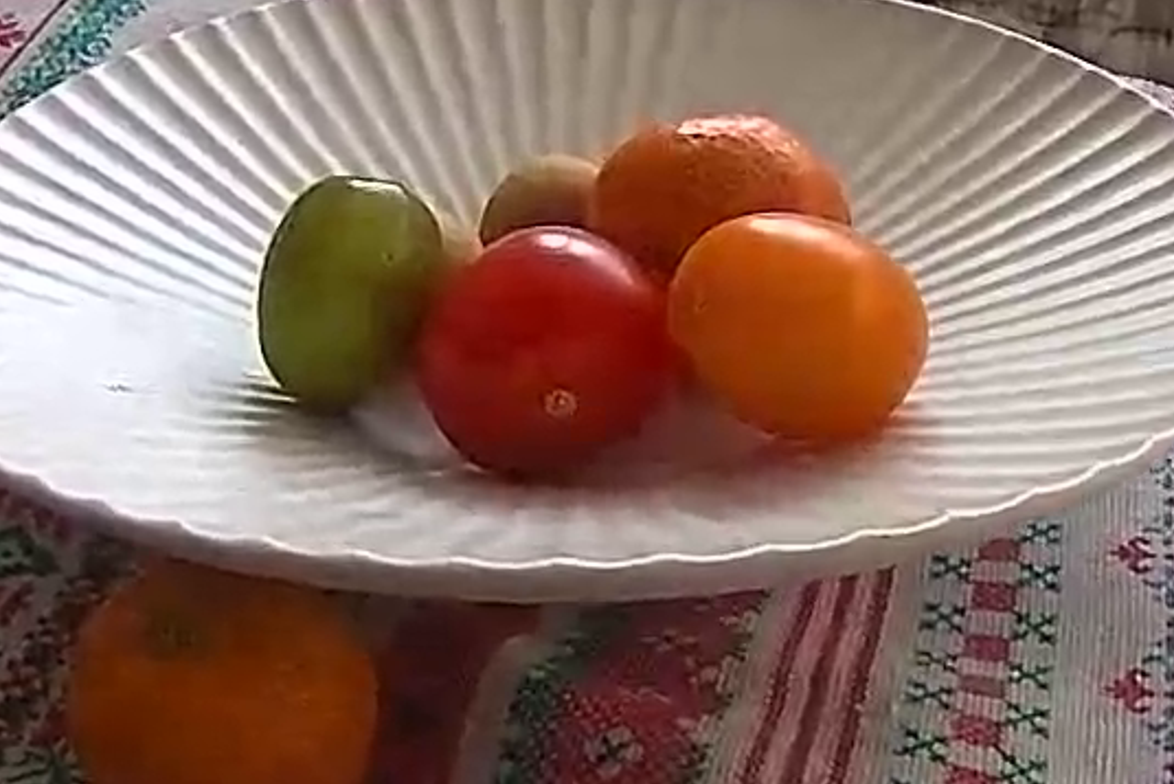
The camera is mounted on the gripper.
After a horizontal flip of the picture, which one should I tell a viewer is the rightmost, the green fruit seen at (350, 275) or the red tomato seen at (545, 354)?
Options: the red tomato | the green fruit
the green fruit

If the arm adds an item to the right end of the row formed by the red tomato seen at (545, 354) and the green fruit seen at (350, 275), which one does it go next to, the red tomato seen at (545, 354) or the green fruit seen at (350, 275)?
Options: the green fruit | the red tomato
the red tomato

